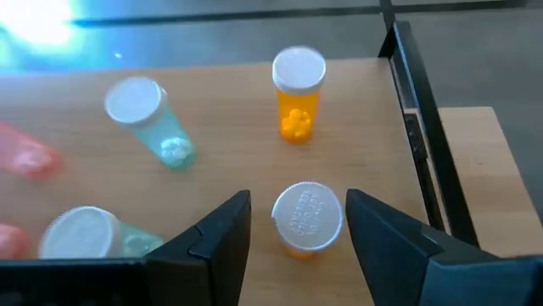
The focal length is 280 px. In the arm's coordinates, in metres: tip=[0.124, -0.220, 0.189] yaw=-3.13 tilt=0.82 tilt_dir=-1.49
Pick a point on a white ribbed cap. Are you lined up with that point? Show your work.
White ribbed cap: pixel (81, 236)
Where the gripper would land if it went straight down: (303, 201)
Gap right in the picture ≈ -0.085 m
Gap up in the picture ≈ -0.015 m
Picture right, in the arm's axes = (cos(yaw), sin(yaw)) = (cos(-3.13), sin(-3.13)) = (-1.000, -0.012)
Picture up, in the arm's axes = (-sin(yaw), cos(yaw)) = (0.012, -1.000)
Move = gap right × picture right + gap up × picture up = -0.085 × (-1.000, -0.012) + (-0.015) × (0.012, -1.000) = (0.085, 0.016) m
Goal = tip + move = (0.124, -0.220) + (0.085, 0.016) = (0.209, -0.204) m
Length of the move = √(0.085² + 0.016²) = 0.086 m
Lined up (within 0.02 m)? 0.086 ≥ 0.02, so no
